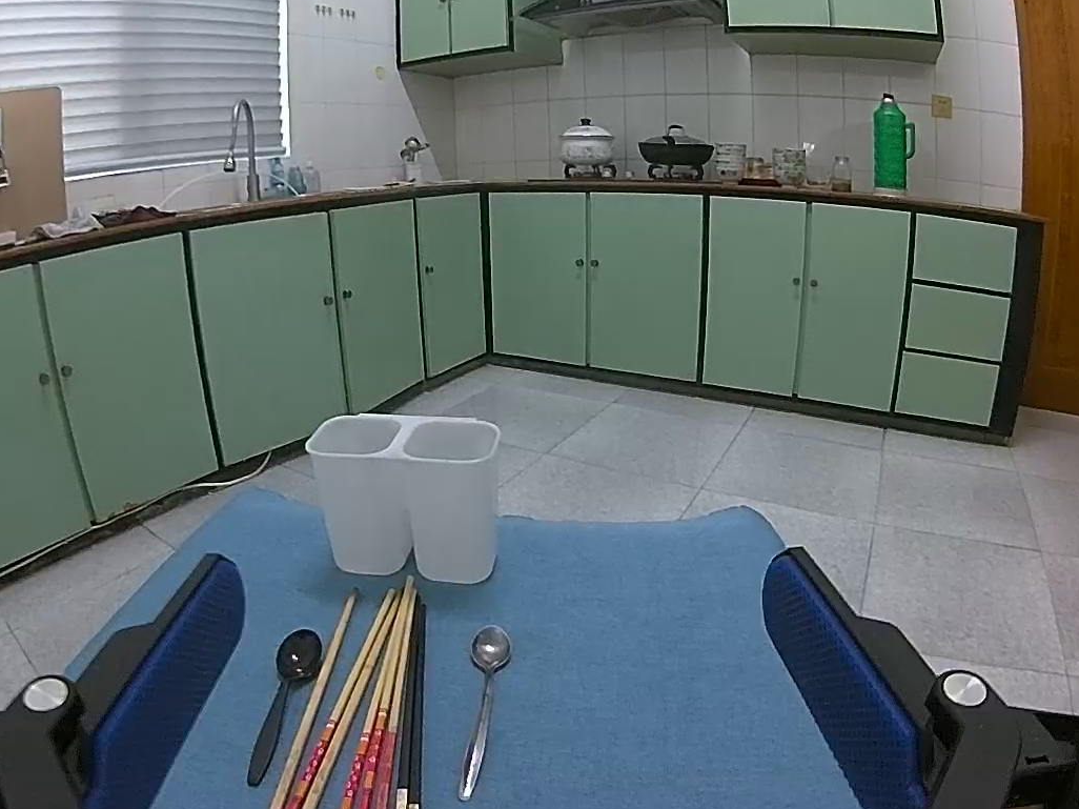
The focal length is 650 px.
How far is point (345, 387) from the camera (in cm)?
207.2
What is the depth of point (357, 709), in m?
0.378
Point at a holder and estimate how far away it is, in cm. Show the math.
Pixel: (406, 497)
Edge pixels: (317, 493), (497, 503)
Apparent size = sqrt((497 - 317)^2 + (503 - 493)^2) = 180 px
Actual size ≈ 14.5 cm
Depth = focal length * actual size / apparent size = 650 * 14.5 / 180 = 52.4 cm
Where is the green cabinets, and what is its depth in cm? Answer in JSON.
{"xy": [640, 286], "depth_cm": 235.7}
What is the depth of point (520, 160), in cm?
307.9
